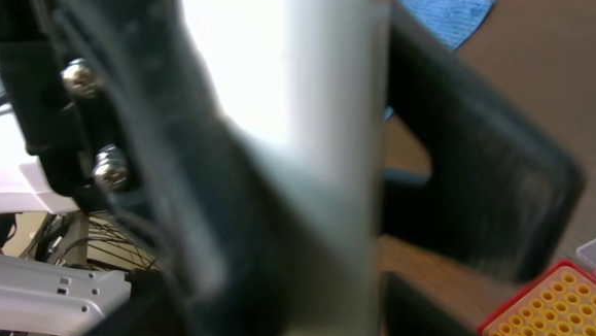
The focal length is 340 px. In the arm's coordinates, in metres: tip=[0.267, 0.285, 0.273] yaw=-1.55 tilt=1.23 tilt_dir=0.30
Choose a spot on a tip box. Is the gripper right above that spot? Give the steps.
Tip box: pixel (551, 313)
Where the gripper would land: below the image
Error right in the image ≈ 0.060 m
Error up in the image ≈ 0.028 m
Image right, in the arm's axes = (cos(yaw), sin(yaw)) = (cos(-1.55), sin(-1.55)) = (0.021, -1.000)
Image up, in the arm's axes = (-sin(yaw), cos(yaw)) = (1.000, 0.021)
Move = error right × image right + error up × image up = 0.060 × (0.021, -1.000) + 0.028 × (1.000, 0.021) = (0.029, -0.059) m
Target = tip + move = (0.267, 0.285) + (0.029, -0.059) = (0.296, 0.226) m
Distance to move = √(0.029² + (-0.059)²) = 0.066 m
Lined up (within 0.02 m)? 0.066 ≥ 0.02, so no
